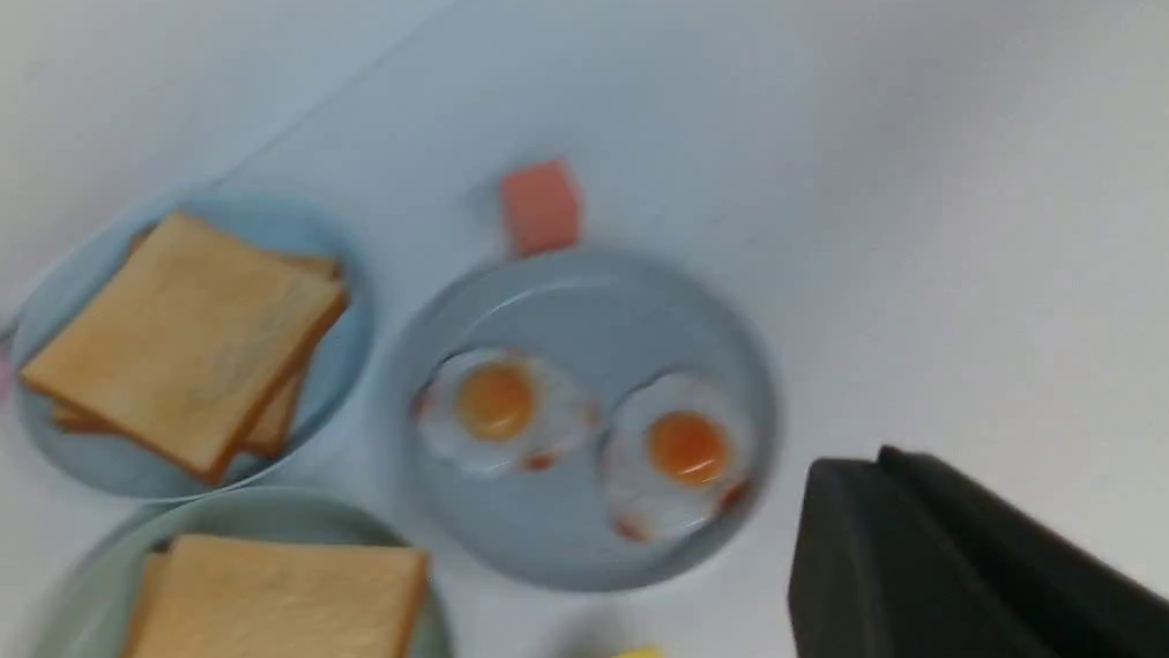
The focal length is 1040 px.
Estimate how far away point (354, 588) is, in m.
0.435
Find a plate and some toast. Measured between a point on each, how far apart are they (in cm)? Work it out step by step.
Plate: at (274, 514), depth: about 49.5 cm
Toast: at (198, 332), depth: about 52.6 cm
Gap across the image: about 9.5 cm
Depth gap = 52.6 - 49.5 = 3.1 cm
Straight-line distance = sqrt(gap across the image^2 + depth gap^2) = sqrt(9.5^2 + 3.1^2) = 10.0 cm
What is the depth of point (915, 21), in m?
0.687
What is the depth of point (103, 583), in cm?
47.6
